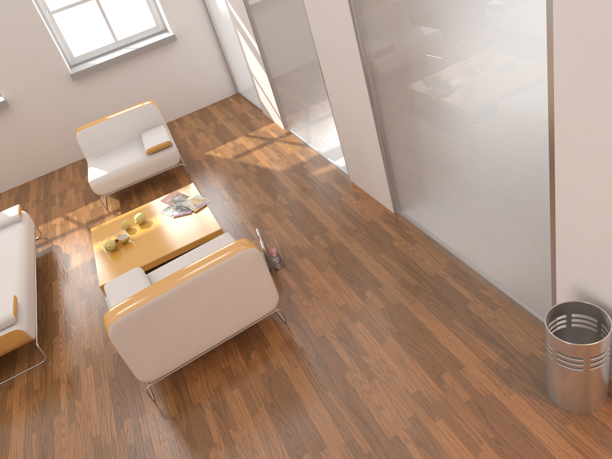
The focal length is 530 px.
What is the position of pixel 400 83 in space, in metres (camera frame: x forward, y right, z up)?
(3.00, 0.54, 0.82)

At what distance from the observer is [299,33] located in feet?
13.4

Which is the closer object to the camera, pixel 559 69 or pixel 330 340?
pixel 559 69

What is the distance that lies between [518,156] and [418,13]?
0.84 metres

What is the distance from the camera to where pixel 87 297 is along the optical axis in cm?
414

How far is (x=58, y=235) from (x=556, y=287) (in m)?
4.50

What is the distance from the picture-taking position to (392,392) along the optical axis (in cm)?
268

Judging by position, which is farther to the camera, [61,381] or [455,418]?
[61,381]

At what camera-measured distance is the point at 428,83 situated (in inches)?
108

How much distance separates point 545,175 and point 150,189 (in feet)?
13.7

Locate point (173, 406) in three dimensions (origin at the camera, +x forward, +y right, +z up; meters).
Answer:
(3.00, -0.75, -1.00)

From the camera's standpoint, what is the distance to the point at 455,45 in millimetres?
2385

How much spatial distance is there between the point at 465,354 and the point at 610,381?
0.65 meters

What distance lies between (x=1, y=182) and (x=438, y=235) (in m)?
5.59

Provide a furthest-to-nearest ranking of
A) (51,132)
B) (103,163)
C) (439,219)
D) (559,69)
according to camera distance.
(51,132) → (103,163) → (439,219) → (559,69)

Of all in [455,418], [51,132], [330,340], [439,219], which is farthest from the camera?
[51,132]

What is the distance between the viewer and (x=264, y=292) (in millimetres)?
3073

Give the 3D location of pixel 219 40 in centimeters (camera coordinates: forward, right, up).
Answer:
(680, -111, 243)

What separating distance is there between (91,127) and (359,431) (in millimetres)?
4409

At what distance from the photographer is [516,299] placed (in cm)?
290

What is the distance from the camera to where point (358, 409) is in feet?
8.71

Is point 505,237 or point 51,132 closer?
point 505,237

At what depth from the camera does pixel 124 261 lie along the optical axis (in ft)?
13.6
